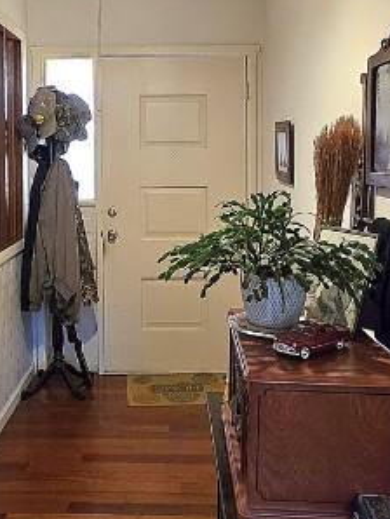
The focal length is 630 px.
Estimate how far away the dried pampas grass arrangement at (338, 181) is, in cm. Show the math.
Opposite edges: (339, 116), (339, 228)
Real size ≈ 33.3 cm
Size in pixels = 228 − 116 = 112 px
Depth = focal length × real size ÷ size in pixels = 630 × 33.3 ÷ 112 = 187.3 cm
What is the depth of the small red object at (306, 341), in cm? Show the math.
Opposite edges: (273, 341), (348, 341)
Real size ≈ 14.8 cm
Size in pixels = 348 − 273 = 75 px
Depth = focal length × real size ÷ size in pixels = 630 × 14.8 ÷ 75 = 124.3 cm
